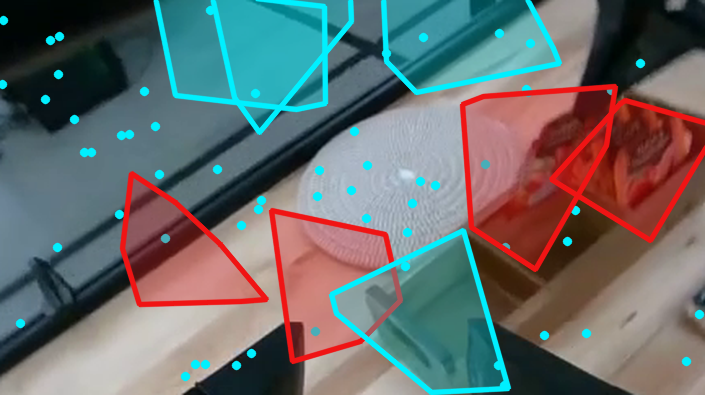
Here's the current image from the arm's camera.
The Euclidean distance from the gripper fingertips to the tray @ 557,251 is 30.0 centimeters.
